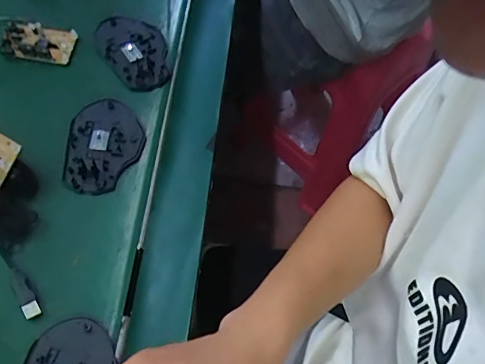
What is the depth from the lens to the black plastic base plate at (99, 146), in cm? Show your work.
Opposite edges: (104, 98), (104, 194)
Real size parallel to the image plane ≈ 9.5 cm
Apparent size = 194 − 98 = 96 px
Focal length ≈ 430 px
Distance from the camera = focal length × real size ÷ apparent size = 430 × 9.5 ÷ 96 = 42.6 cm
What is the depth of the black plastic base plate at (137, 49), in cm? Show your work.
Opposite edges: (96, 45), (167, 45)
Real size parallel to the image plane ≈ 7.8 cm
Apparent size = 167 − 96 = 71 px
Distance from the camera = focal length × real size ÷ apparent size = 430 × 7.8 ÷ 71 = 47.2 cm
